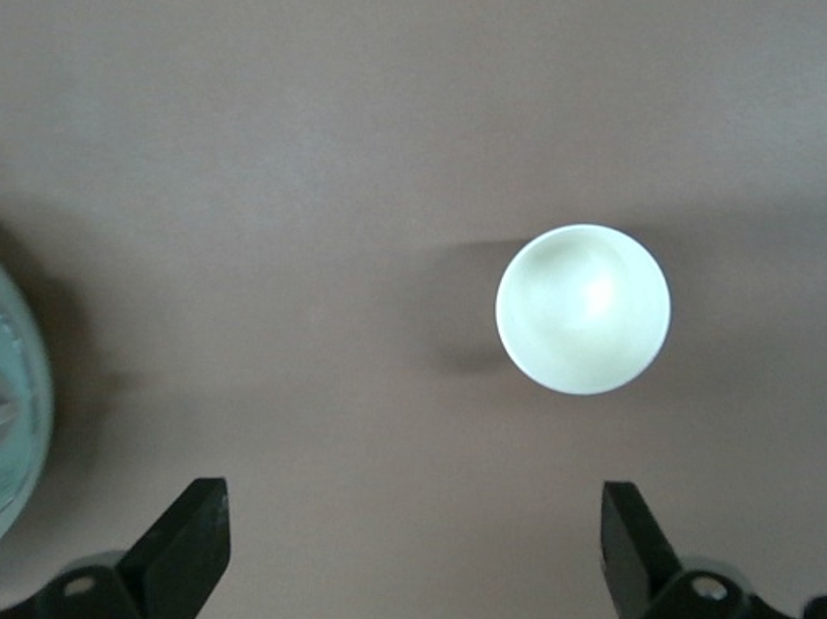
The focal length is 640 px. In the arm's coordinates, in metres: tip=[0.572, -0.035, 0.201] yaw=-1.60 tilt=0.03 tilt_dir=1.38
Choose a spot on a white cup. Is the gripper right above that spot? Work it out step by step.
White cup: at (582, 294)
Going straight down, the gripper lands at: (449, 353)
Error right in the picture ≈ 0.074 m
Error up in the picture ≈ 0.036 m
Picture right, in the arm's axes = (cos(yaw), sin(yaw)) = (cos(-1.60), sin(-1.60)) = (-0.029, -1.000)
Picture up, in the arm's axes = (-sin(yaw), cos(yaw)) = (1.000, -0.029)
Move = error right × picture right + error up × picture up = 0.074 × (-0.029, -1.000) + 0.036 × (1.000, -0.029) = (0.034, -0.075) m
Goal = tip + move = (0.572, -0.035) + (0.034, -0.075) = (0.606, -0.110) m
Length of the move = √(0.034² + (-0.075)²) = 0.082 m
Lined up (within 0.02 m)? 0.082 ≥ 0.02, so no
